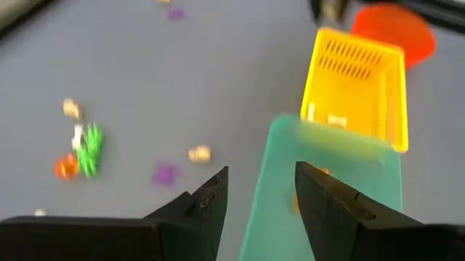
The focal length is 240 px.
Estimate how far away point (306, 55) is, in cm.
36.4
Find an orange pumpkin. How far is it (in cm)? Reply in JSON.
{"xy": [67, 167], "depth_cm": 24.9}
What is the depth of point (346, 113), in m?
0.32
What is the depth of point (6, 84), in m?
0.30
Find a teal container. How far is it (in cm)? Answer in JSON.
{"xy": [360, 160], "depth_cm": 26.3}
